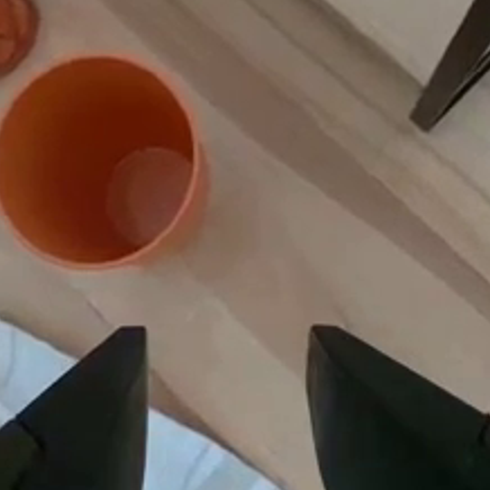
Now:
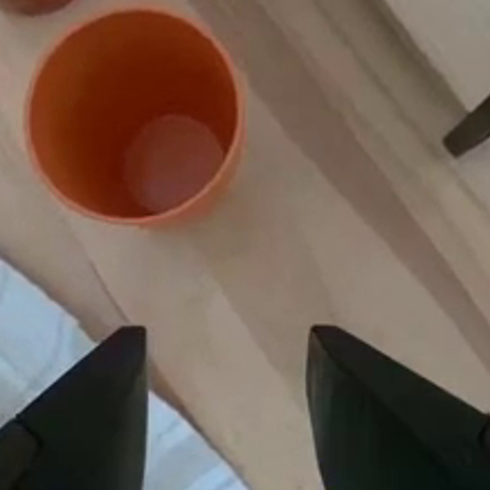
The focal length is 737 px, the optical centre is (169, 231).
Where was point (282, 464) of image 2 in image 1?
hidden
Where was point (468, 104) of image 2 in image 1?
[421, 77]
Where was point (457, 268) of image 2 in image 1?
[450, 238]
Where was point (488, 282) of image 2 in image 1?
[484, 245]
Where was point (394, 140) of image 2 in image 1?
[361, 126]
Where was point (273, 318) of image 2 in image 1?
[281, 325]
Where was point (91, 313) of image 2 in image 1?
hidden
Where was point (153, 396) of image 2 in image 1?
[179, 426]
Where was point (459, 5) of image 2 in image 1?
out of view
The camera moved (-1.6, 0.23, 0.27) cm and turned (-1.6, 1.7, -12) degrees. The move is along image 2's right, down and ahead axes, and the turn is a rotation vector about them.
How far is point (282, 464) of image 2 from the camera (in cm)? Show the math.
Match in image 1: hidden, so can't triangulate
Estimated depth ≈ 33.6 cm
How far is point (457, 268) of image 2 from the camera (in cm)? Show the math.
Match in image 1: (450, 238)
Lens distortion: small
With the camera's turn undone = (450, 238) rotated by (1.6, -1.7, 12) degrees = (420, 273)
Shift in x = 420 − 457 = -37 px
Pixels from centre = 420 − 169 = 251 px
Depth = (focal length × move right − pixels from centre × move ahead) ÷ shift = (737 × (-1.6) − 251 × 0.27) ÷ (-37) = (-1179.2 − 67.77) ÷ (-37) = -1246.97 ÷ (-37) = 33.7 cm
